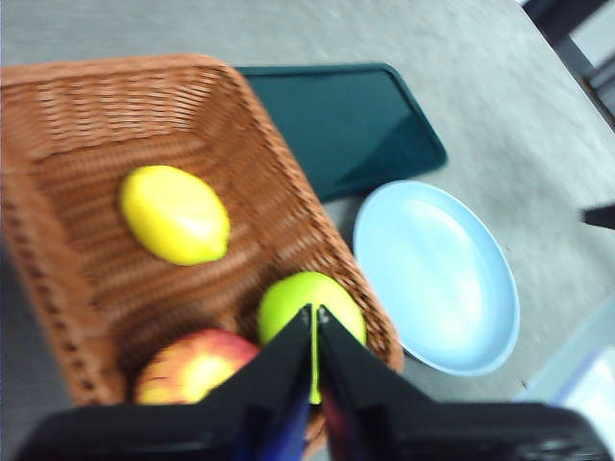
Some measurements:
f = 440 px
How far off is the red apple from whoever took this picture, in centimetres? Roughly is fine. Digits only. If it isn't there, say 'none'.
23
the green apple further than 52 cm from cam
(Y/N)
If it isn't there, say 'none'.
N
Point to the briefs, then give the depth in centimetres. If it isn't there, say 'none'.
none
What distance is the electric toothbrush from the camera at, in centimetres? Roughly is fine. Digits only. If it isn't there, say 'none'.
none
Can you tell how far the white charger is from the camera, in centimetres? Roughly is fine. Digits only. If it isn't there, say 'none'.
none
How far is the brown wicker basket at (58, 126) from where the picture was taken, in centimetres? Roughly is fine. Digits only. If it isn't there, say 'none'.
31
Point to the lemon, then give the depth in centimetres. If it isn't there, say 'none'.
(175, 214), 28 cm
